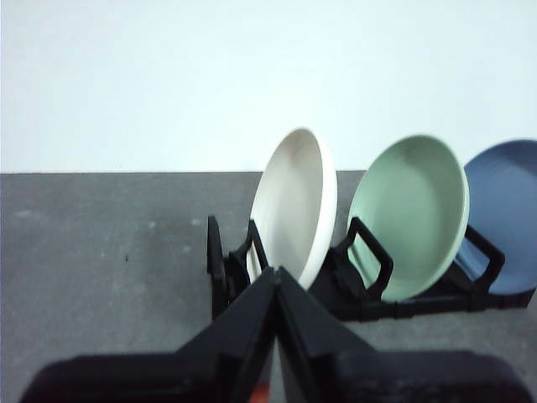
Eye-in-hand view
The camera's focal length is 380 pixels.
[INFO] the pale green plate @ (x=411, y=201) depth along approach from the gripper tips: 33.4 cm
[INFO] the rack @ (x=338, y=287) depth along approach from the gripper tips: 30.0 cm
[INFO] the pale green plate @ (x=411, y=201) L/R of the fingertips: right
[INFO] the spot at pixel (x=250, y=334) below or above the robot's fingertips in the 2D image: below
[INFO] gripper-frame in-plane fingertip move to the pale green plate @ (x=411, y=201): 16.7 cm right and 9.2 cm down
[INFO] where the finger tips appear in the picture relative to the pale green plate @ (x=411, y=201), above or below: below
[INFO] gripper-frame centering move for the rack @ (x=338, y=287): 7.8 cm right and 19.4 cm down
